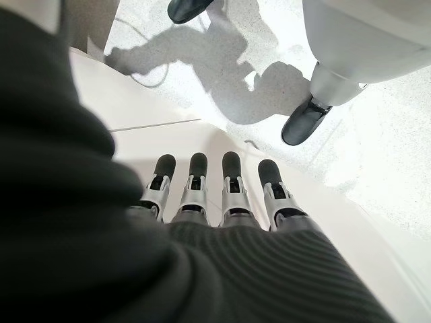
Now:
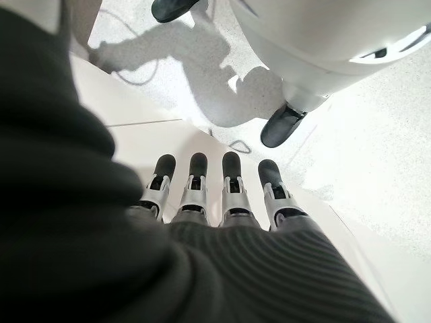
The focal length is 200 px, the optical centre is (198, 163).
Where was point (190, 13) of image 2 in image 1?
[206, 12]
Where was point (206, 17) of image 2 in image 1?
[222, 15]
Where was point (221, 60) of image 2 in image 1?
[238, 58]
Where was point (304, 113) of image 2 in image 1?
[329, 108]
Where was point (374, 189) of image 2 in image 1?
[403, 186]
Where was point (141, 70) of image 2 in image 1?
[158, 72]
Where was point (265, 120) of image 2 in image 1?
[286, 117]
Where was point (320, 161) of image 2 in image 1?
[345, 158]
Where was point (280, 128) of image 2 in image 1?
[302, 125]
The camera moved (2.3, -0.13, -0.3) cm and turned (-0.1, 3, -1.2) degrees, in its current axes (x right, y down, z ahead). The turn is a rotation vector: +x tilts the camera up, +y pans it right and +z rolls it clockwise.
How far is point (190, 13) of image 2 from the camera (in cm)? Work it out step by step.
Match in image 1: (206, 12)
Lens distortion: small
Corrected for the turn = (206, 12) rotated by (0.1, -3, 1.2) degrees = (199, 12)
Parallax in x = 199 - 190 = 9 px, too small to triangulate
Depth ~ 51.0 cm
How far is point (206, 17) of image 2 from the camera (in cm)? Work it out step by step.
Match in image 1: (222, 15)
Lens distortion: small
Corrected for the turn = (222, 15) rotated by (0.1, -3, 1.2) degrees = (215, 16)
Parallax in x = 215 - 206 = 9 px, too small to triangulate
Depth ~ 50.5 cm
